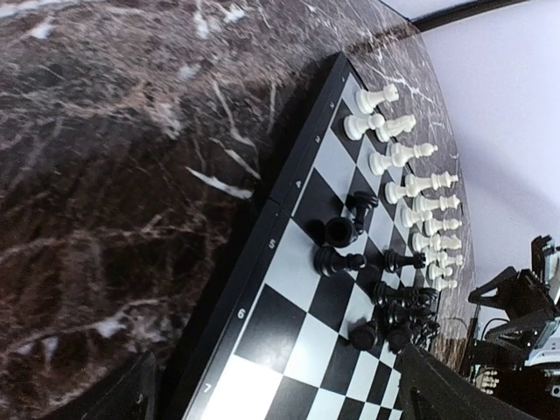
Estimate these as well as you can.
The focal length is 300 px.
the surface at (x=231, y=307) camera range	113 mm.
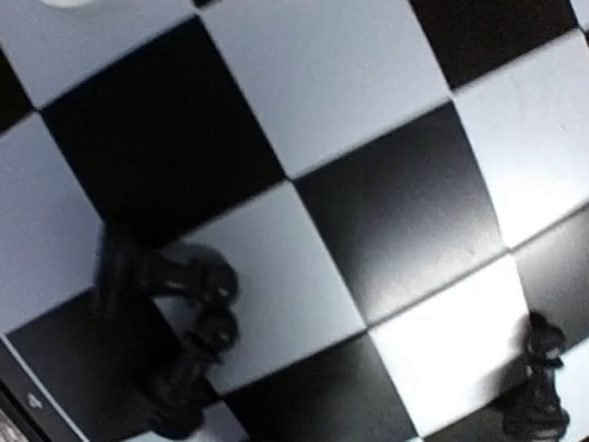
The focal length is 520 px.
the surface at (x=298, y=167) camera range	85 mm.
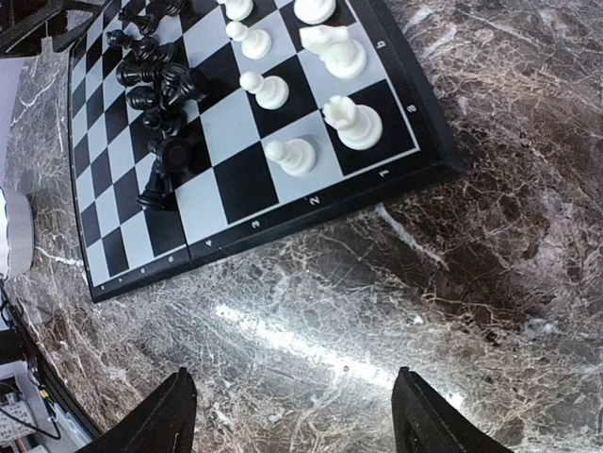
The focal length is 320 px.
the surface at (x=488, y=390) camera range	116 mm.
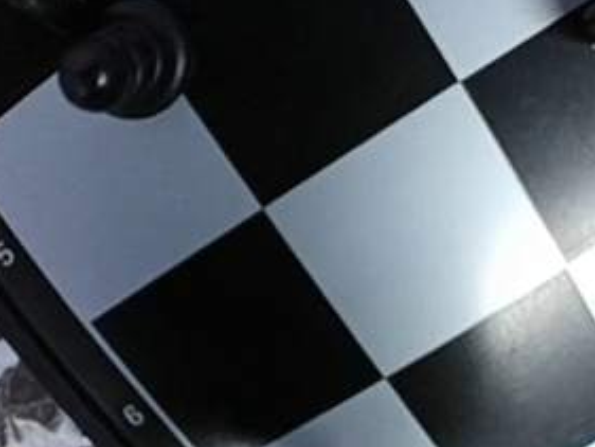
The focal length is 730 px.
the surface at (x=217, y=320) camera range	104 mm.
